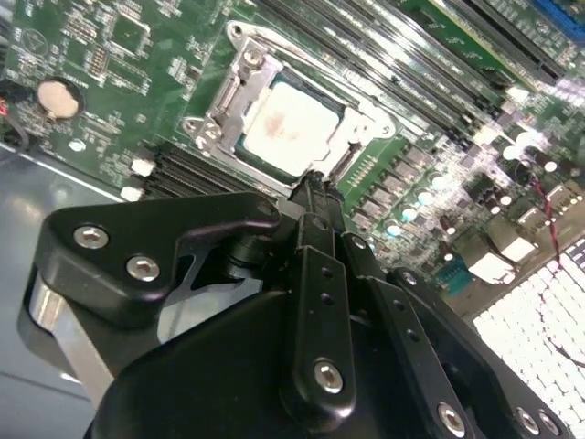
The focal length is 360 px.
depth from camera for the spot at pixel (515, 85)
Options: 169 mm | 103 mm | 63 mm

169 mm

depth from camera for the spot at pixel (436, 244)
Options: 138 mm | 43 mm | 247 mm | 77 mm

247 mm

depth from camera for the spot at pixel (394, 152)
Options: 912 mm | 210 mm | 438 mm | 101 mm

210 mm

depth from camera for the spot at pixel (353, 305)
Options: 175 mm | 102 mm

102 mm

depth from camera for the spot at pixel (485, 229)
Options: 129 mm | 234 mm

234 mm

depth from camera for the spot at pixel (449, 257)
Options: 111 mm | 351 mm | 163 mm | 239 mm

239 mm

